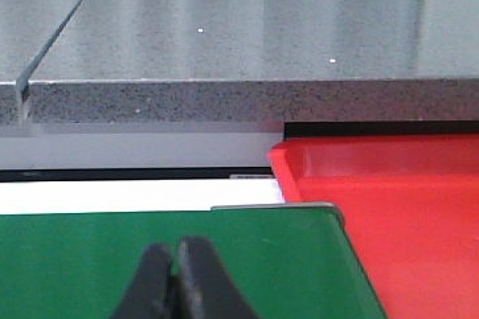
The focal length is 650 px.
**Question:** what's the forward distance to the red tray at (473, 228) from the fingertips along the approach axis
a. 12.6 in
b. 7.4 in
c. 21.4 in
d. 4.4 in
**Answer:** a

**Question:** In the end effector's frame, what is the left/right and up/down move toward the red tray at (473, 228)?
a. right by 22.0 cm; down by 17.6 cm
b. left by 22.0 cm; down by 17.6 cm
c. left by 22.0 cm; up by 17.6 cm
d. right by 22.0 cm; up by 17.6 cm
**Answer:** a

